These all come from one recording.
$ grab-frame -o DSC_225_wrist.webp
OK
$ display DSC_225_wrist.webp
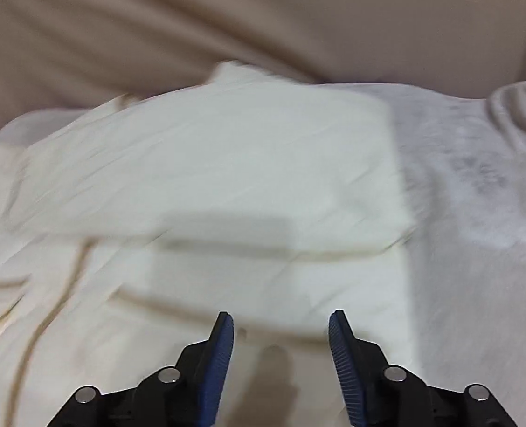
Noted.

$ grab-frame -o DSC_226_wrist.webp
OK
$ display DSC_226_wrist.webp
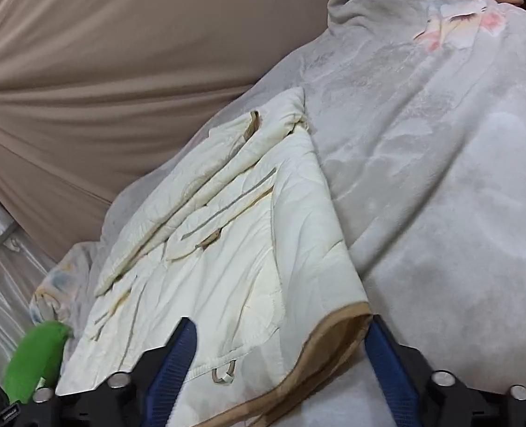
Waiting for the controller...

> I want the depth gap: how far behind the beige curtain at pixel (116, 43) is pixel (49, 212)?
approx. 269 millimetres
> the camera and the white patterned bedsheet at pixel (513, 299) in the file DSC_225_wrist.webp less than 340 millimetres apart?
yes
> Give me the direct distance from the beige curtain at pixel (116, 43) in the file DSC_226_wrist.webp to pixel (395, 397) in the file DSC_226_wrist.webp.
approx. 845 millimetres
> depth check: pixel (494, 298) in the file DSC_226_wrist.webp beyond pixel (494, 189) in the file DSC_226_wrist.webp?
no
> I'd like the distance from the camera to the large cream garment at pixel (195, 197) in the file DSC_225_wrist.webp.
approx. 256 millimetres
